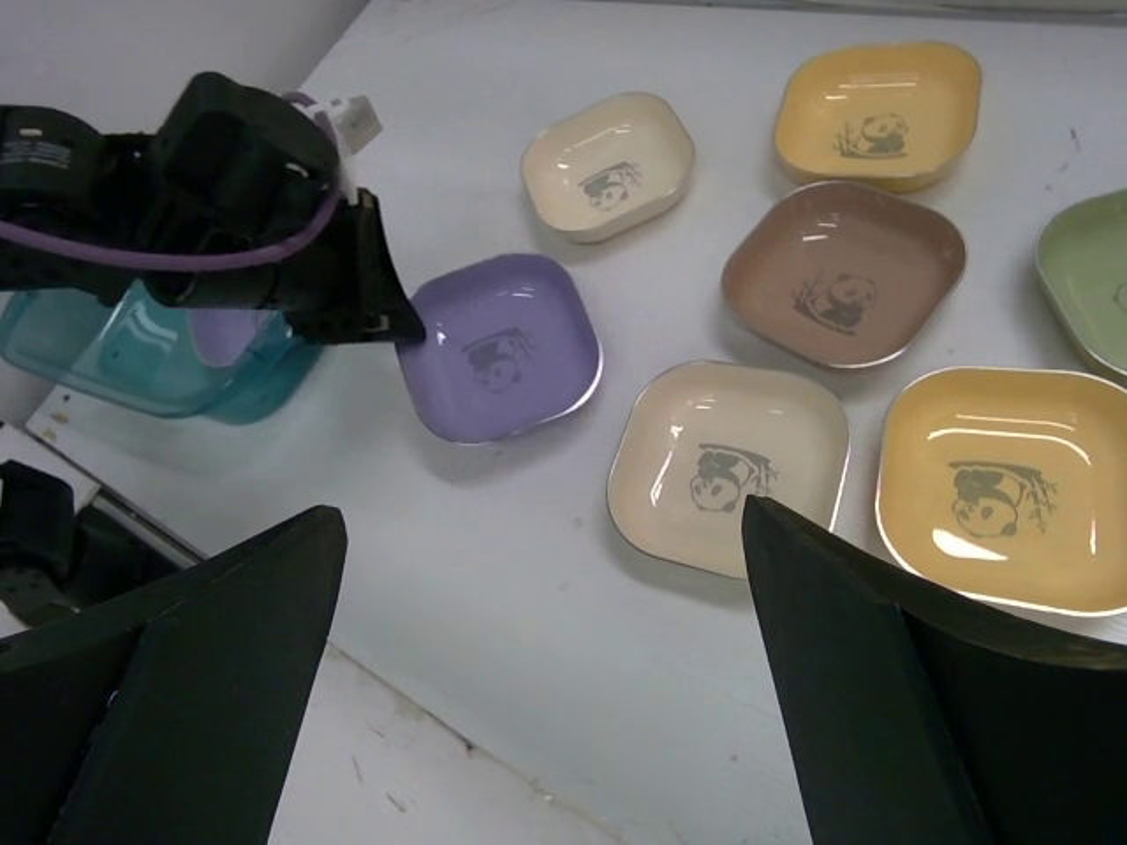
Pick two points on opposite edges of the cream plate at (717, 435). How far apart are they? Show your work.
Real span ≈ 14.4 cm
Edge pixels: (623, 438), (839, 496)
Span in the image = √((839 - 623)² + (496 - 438)²) = 224 px
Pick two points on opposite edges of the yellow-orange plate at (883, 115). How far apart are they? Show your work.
Real span ≈ 14.3 cm
Edge pixels: (779, 117), (976, 117)
Span in the image = 976 - 779 = 197 px
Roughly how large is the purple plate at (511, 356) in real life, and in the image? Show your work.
Real span ≈ 14.7 cm
Edge pixels: (405, 378), (587, 318)
Span in the image = √((587 - 405)² + (378 - 318)²) = 192 px
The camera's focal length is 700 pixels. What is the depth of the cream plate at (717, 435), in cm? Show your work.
Distance = focal length · real span / span in the image = 700 · 14.4 / 224 = 45.0 cm
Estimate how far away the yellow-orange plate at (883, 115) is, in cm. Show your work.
Distance = focal length · real span / span in the image = 700 · 14.3 / 197 = 50.8 cm
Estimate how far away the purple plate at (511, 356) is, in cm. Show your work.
Distance = focal length · real span / span in the image = 700 · 14.7 / 192 = 53.6 cm
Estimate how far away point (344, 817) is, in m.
0.45
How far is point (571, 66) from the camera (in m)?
0.72
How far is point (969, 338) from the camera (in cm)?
46.3
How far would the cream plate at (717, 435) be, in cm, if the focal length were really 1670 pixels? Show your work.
Distance = focal length · real span / span in the image = 1670 · 14.4 / 224 = 107.4 cm
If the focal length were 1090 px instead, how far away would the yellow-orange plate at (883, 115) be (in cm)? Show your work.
Distance = focal length · real span / span in the image = 1090 · 14.3 / 197 = 79.1 cm
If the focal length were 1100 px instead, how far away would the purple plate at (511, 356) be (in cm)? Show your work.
Distance = focal length · real span / span in the image = 1100 · 14.7 / 192 = 84.2 cm
